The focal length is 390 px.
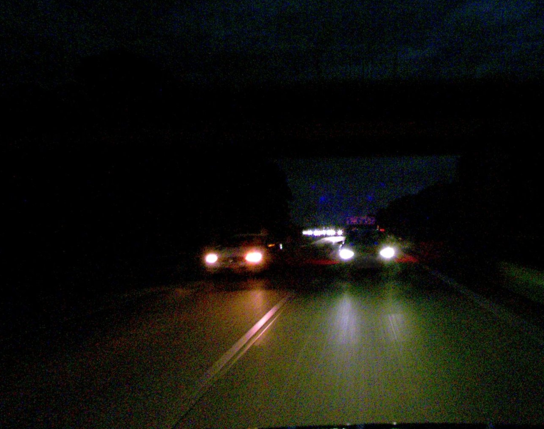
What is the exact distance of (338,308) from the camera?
7.75 metres

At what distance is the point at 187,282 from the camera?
13.5 meters

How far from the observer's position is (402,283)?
399 inches

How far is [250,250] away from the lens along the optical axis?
1390 cm

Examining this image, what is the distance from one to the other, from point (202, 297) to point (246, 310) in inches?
93.4

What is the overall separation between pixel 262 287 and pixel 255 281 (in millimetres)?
1543

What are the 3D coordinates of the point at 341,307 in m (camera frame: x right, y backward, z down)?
(1.44, -8.02, 1.96)

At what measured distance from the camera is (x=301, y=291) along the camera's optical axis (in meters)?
10.2

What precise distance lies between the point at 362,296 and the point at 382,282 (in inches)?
81.3

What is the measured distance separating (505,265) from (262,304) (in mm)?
5738

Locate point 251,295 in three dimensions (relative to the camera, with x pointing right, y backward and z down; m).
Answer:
(-0.50, -9.99, 2.04)

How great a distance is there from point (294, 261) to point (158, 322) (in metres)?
12.5

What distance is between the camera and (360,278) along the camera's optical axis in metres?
11.3

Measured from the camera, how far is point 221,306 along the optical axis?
29.3 feet

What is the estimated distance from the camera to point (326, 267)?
633 inches

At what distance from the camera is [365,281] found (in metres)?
10.8

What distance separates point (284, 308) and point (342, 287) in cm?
273

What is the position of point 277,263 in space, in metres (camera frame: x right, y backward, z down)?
(0.20, -15.51, 1.92)
